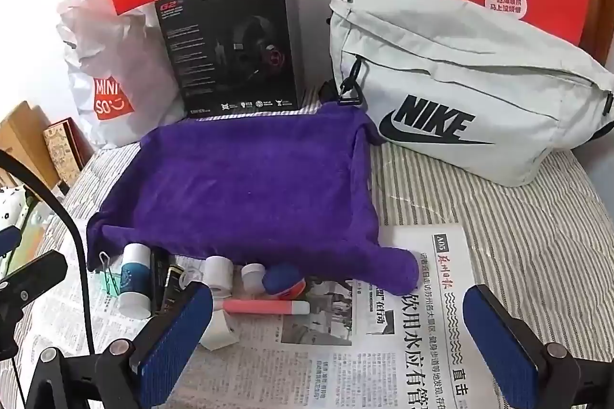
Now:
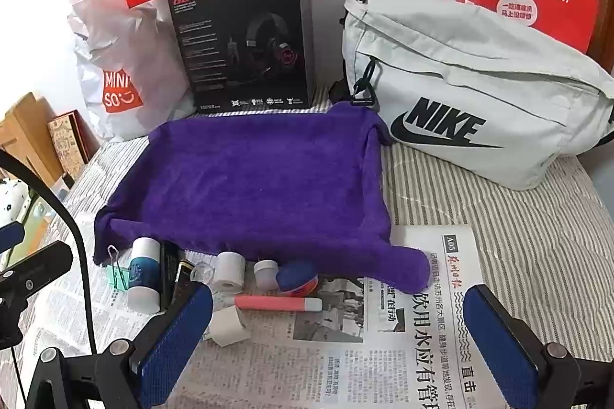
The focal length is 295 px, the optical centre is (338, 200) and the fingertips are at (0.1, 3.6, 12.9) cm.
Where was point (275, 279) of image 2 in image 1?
[262, 283]
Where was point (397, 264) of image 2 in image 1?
[386, 265]
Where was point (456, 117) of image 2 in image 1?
[444, 114]
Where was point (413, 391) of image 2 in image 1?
[402, 395]
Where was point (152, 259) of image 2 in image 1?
[143, 264]
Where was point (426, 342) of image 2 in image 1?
[416, 344]
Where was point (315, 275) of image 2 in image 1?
[302, 278]
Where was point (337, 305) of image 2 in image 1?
[325, 308]
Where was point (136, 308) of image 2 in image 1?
[128, 313]
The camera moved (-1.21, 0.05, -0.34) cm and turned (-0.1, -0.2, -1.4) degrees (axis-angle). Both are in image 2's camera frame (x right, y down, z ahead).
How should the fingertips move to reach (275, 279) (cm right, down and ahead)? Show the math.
In image 1: (262, 283)
Lens distortion: too large to triangulate
Depth by eye ≈ 25.3 cm
Right of the camera ≈ -5.6 cm
Down from the camera ≈ 7.1 cm
From the fingertips = (right, down, depth) - fingertips = (-5.6, 7.1, 25.3) - (0.1, 3.6, 12.9) = (-5.7, 3.5, 12.4) cm
Would closing now pinch that exact spot? no
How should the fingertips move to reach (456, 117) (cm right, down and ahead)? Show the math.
In image 1: (444, 114)
Lens distortion: too large to triangulate
Depth by eye ≈ 31.0 cm
Right of the camera ≈ 13.5 cm
Down from the camera ≈ -9.6 cm
From the fingertips = (right, down, depth) - fingertips = (13.5, -9.6, 31.0) - (0.1, 3.6, 12.9) = (13.4, -13.2, 18.1) cm
Would closing now pinch that exact spot? no
